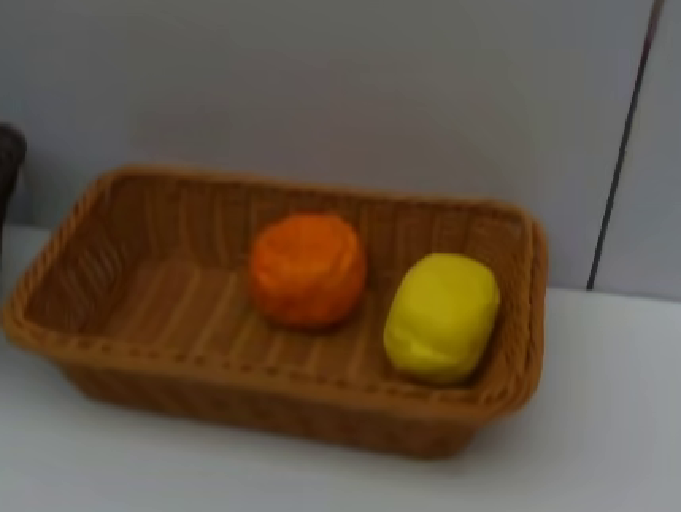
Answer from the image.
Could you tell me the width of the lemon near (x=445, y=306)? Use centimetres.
5.7 centimetres
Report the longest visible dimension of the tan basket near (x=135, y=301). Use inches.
11.6 inches
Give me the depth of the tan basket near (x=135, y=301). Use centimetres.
64.2 centimetres
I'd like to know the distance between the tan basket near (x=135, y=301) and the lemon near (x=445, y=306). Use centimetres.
21.5 centimetres
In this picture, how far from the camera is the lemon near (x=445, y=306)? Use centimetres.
52.8 centimetres
